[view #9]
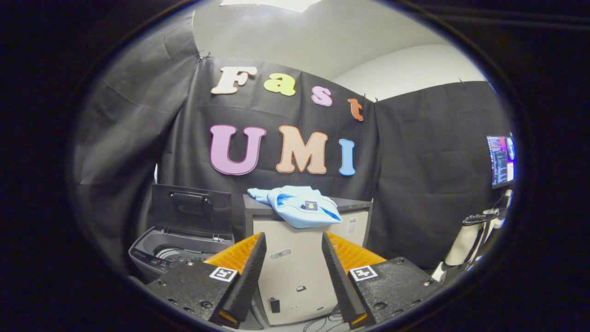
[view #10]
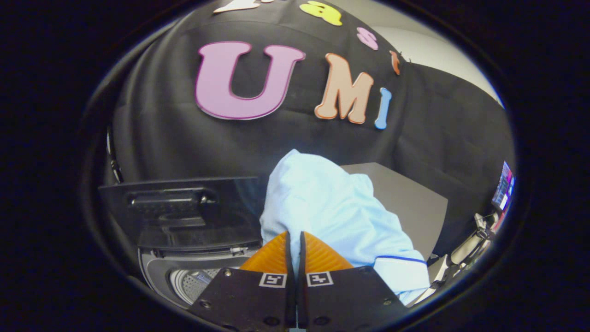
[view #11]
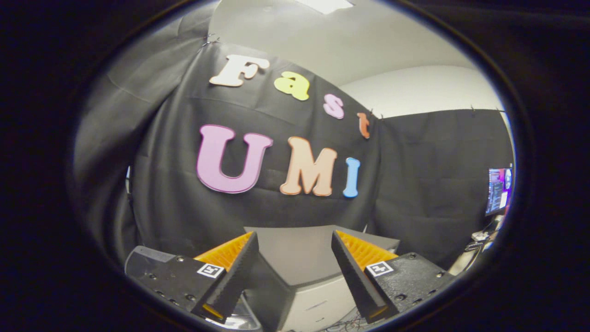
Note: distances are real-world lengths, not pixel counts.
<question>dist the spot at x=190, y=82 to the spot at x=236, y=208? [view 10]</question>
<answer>About 41.4 cm, straight-line.</answer>
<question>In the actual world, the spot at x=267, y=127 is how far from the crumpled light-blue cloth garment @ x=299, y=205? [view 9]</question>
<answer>I get 62.5 cm.</answer>
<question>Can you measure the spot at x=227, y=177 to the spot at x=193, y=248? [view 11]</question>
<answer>It's about 31.6 cm.</answer>
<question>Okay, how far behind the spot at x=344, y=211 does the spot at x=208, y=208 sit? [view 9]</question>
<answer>The spot at x=208, y=208 sits 6.7 cm further back.</answer>
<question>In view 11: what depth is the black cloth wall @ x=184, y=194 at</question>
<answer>The camera is 37.1 cm from the black cloth wall @ x=184, y=194.</answer>
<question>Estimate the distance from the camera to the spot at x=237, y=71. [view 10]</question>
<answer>The spot at x=237, y=71 sits about 30.8 cm away.</answer>
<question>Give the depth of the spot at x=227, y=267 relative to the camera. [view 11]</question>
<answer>7.1 cm, roughly.</answer>
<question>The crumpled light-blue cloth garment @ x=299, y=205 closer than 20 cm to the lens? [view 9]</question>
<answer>no</answer>
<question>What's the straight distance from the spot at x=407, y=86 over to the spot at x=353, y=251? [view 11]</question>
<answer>About 187.4 cm.</answer>
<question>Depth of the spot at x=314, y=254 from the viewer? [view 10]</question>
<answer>It's about 9.7 cm away.</answer>
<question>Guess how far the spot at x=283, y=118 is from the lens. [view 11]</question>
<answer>Close to 54.7 cm.</answer>
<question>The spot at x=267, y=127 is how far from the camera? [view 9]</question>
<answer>Approximately 80.1 cm.</answer>
